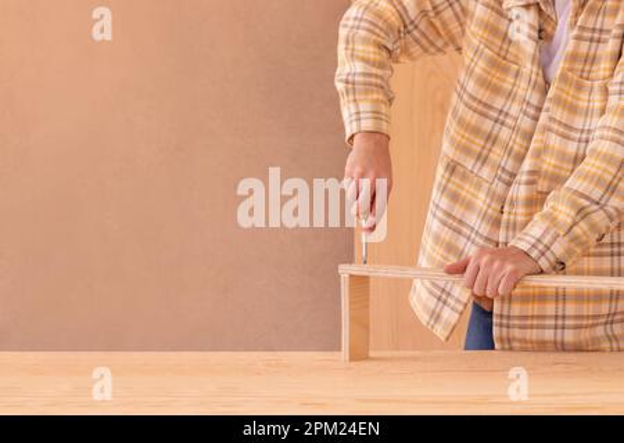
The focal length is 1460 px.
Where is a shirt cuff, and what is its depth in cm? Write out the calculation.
Location: (545, 245)
Edge pixels: (522, 231), (567, 259)
Apparent span = √((567 − 522)² + (259 − 231)²) = 53 px
Actual span ≈ 8.5 cm
Depth = focal length × actual span / apparent span = 1460 × 8.5 / 53 = 234.2 cm
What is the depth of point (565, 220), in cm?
234.1
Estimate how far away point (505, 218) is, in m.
2.527
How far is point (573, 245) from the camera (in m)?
2.342
